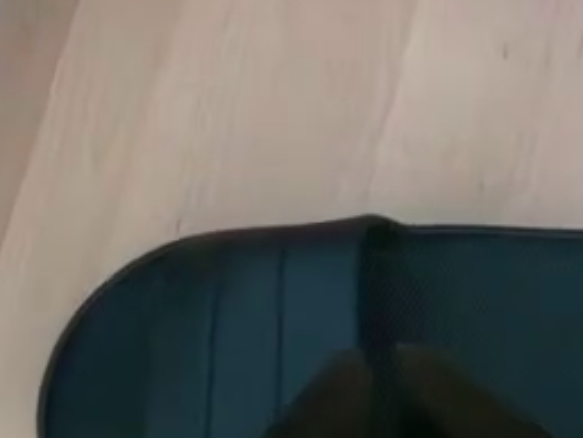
What depth would a depth sensor at the camera report for the spot at 180,266? I need it in cm. Round it. Spell it out. Twenty-two centimetres.
How far away from the viewer does the spot at 527,366 sit? I need it in cm. Round it. Spell it out. Twenty-one centimetres.
What's the depth to the spot at 184,341? I need it in cm. Round it. Spell it out. Twenty-one centimetres.
